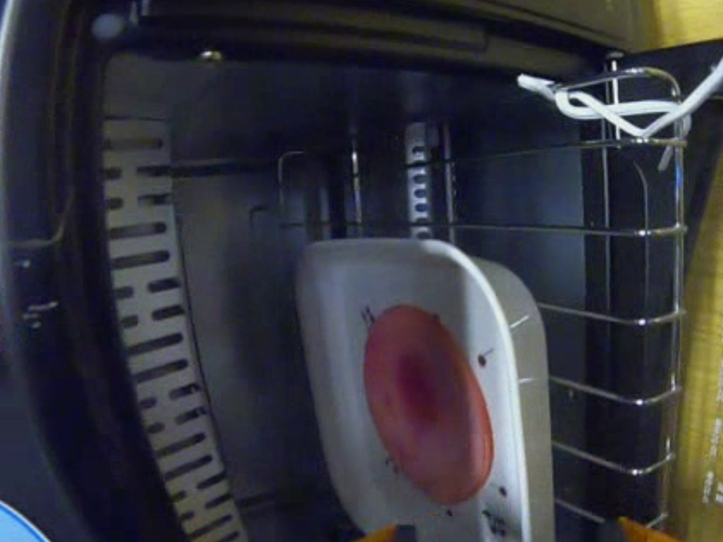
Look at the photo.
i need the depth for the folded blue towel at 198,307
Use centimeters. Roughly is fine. I'd need a view that shows the folded blue towel, and this one doesn't.
Now find how far the spot at 515,441 is from the white tray at 496,351. Use centimeters. Roughly is fine. approximately 3 cm
